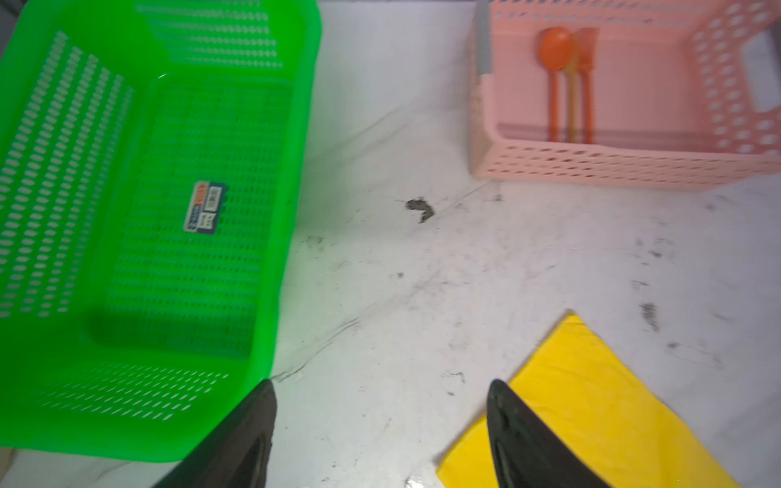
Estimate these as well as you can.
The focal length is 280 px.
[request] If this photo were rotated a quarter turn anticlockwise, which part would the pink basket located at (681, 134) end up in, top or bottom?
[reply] Top.
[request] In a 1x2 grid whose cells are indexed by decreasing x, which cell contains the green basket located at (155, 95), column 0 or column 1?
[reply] Column 1.
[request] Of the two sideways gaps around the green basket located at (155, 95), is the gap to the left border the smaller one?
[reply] Yes.
